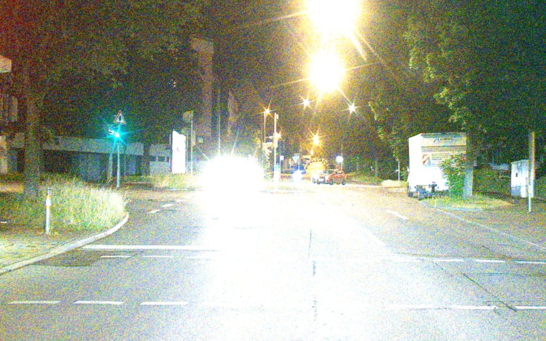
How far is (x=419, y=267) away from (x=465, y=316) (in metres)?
3.63

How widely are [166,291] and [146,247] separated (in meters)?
4.69

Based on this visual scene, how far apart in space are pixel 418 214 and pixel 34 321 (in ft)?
58.7

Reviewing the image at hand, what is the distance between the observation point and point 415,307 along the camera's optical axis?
7700mm

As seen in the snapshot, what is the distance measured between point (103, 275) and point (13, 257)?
2345mm

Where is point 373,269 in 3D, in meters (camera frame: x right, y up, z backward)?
(1.53, -1.44, -10.56)

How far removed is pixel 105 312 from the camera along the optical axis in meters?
7.34

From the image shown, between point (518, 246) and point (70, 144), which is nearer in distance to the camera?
point (518, 246)

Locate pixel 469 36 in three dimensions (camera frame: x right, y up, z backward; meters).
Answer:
(7.25, 4.74, -25.27)

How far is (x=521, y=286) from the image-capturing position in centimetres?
902

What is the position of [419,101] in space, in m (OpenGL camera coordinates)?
(9.05, 4.08, -42.53)

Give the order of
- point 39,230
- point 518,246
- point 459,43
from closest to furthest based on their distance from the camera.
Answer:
point 518,246, point 39,230, point 459,43

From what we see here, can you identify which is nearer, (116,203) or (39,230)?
(39,230)

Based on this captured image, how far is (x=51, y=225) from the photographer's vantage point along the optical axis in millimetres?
15314

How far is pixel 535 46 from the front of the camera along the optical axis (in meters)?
25.9

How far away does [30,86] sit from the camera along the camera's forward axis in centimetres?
1899

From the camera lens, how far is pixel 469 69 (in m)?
27.1

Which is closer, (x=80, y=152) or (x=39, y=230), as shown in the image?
(x=39, y=230)

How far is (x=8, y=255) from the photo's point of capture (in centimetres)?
1157

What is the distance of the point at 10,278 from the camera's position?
31.8 feet

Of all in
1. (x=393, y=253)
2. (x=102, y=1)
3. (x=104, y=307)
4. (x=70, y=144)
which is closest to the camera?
(x=104, y=307)

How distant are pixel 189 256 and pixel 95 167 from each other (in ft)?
176

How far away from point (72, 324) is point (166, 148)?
194 ft
